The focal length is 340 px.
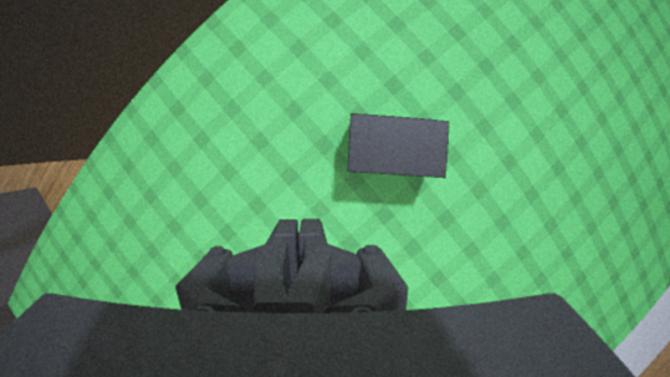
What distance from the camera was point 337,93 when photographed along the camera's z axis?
296mm

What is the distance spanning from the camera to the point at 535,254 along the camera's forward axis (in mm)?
303

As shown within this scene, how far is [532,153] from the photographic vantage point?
29.2 centimetres

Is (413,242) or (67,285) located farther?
(67,285)

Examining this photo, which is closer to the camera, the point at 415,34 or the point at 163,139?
the point at 415,34

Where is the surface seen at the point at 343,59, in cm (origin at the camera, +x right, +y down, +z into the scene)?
(0.8, -11.5, 29.2)

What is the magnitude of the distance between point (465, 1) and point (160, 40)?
2.238 feet

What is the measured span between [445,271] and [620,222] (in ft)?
0.73

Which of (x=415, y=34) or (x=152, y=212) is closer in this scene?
(x=415, y=34)

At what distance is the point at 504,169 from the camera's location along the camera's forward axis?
0.30 m

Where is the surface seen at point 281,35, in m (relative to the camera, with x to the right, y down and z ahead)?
(-0.049, -0.141, 0.292)

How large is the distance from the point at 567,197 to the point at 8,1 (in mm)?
751

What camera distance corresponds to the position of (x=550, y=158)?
29.2 cm

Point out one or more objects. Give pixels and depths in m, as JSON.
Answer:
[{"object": "box", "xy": [398, 146], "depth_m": 0.234}]

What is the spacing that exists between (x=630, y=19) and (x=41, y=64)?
88.9 cm

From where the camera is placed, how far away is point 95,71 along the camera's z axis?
573 mm

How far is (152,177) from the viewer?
12.28 inches

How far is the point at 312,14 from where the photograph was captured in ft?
0.95
